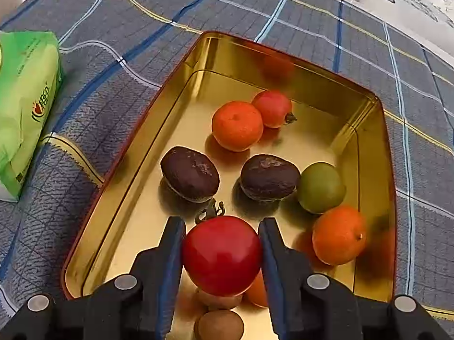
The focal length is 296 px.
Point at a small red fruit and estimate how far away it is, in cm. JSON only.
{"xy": [273, 109], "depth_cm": 24.0}
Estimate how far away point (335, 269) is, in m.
0.193
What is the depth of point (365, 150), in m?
0.249
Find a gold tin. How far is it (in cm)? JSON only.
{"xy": [129, 161], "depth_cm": 17.4}
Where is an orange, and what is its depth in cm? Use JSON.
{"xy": [237, 125], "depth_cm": 21.6}
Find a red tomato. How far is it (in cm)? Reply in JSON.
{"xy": [221, 254], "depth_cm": 10.0}
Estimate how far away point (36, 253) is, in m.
0.133
